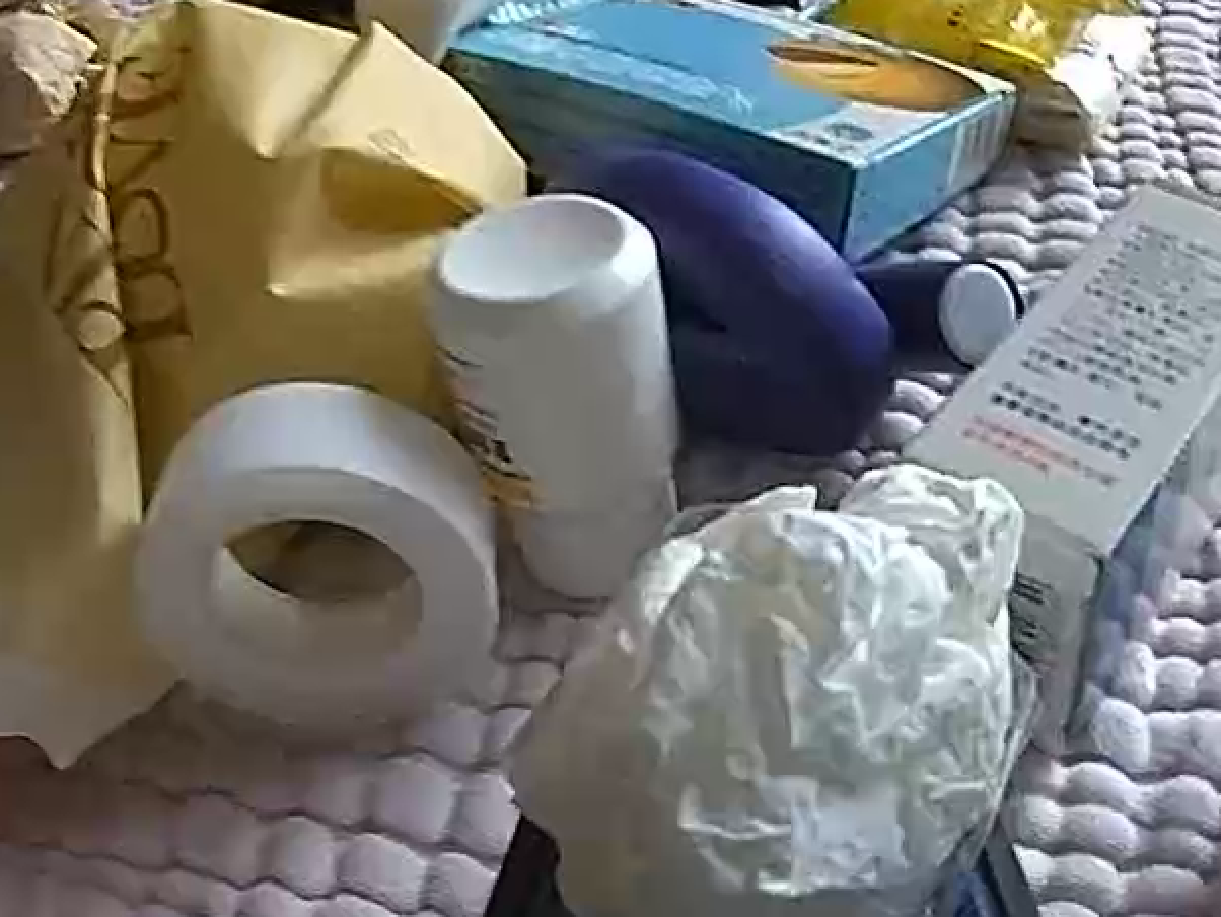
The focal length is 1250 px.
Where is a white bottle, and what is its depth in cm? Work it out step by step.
Location: (562, 384)
Opposite edges: (456, 414), (675, 383)
Apparent span = √((675 − 456)² + (414 − 383)²) = 221 px
Actual span ≈ 2.9 cm
Depth = focal length × actual span ÷ apparent span = 1250 × 2.9 ÷ 221 = 16.4 cm
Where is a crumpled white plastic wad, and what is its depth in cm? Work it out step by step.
Location: (806, 749)
Opposite edges: (615, 612), (959, 858)
Apparent span = √((959 − 615)² + (858 − 612)²) = 423 px
Actual span ≈ 3.3 cm
Depth = focal length × actual span ÷ apparent span = 1250 × 3.3 ÷ 423 = 9.8 cm
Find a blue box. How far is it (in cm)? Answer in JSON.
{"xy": [745, 100], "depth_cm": 20.1}
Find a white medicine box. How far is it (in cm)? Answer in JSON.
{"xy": [1120, 404], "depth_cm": 14.1}
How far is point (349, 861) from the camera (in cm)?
15.7
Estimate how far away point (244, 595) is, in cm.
15.8
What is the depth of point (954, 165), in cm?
22.3
